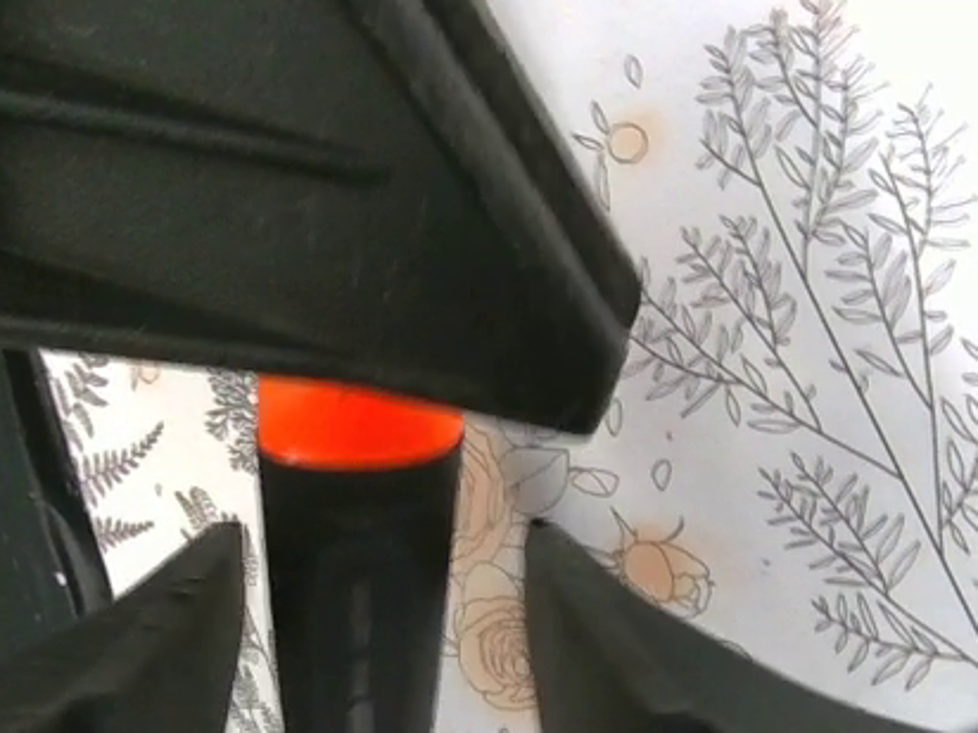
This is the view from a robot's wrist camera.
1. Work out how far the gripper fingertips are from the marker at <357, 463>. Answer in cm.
3.5 cm
